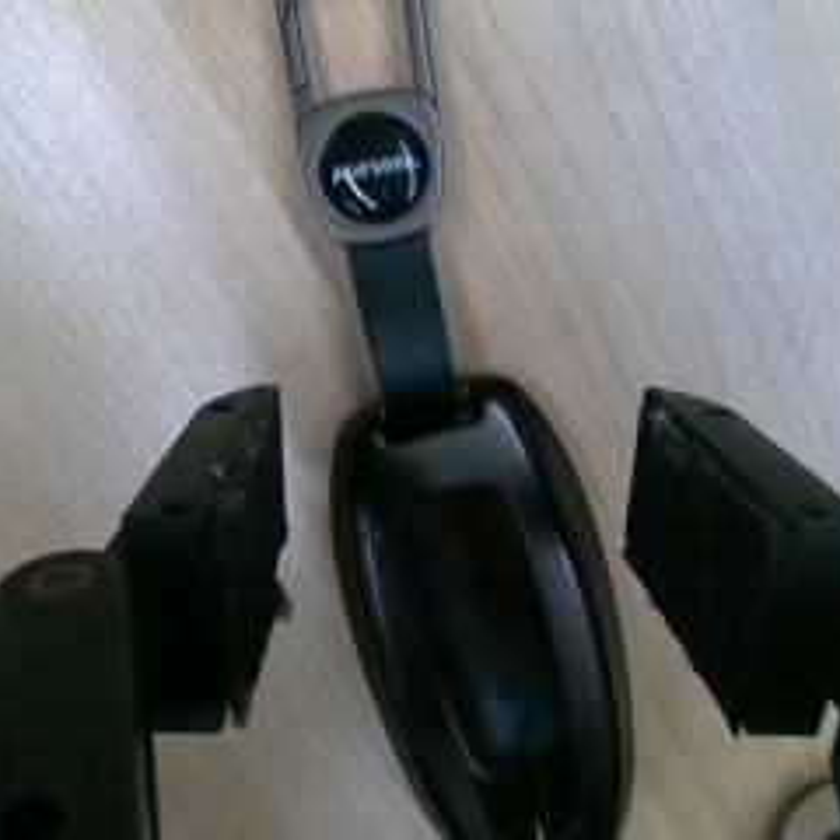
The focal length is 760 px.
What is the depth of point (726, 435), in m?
0.084
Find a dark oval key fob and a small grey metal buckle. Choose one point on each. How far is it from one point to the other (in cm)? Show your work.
Dark oval key fob: at (474, 572), depth ≈ 11.6 cm
Small grey metal buckle: at (365, 131), depth ≈ 10.7 cm
Difference in the image plane ≈ 6.6 cm
Depth difference = 11.6 - 10.7 = 0.9 cm
Straight-line distance = √(difference in the image plane² + depth difference²) = √(6.6² + 0.9²) = 6.7 cm
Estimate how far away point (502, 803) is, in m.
0.122
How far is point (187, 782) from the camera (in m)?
0.139
